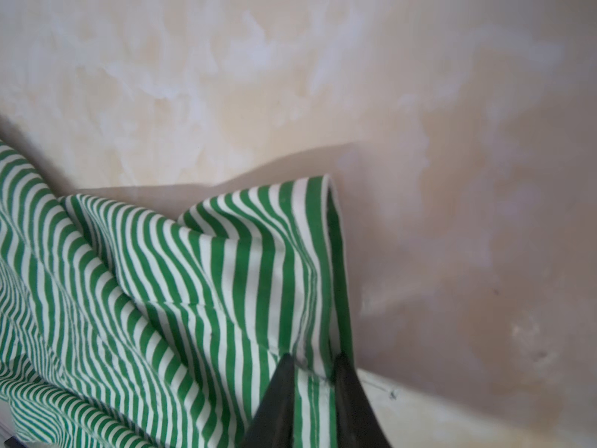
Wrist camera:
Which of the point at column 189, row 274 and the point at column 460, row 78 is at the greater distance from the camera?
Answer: The point at column 189, row 274
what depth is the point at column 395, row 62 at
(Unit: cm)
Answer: 6.8 cm
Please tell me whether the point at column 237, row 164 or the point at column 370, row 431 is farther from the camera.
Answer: The point at column 237, row 164
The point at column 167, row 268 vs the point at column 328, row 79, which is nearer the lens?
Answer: The point at column 328, row 79
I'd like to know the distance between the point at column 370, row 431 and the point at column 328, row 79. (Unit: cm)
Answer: 9.1 cm
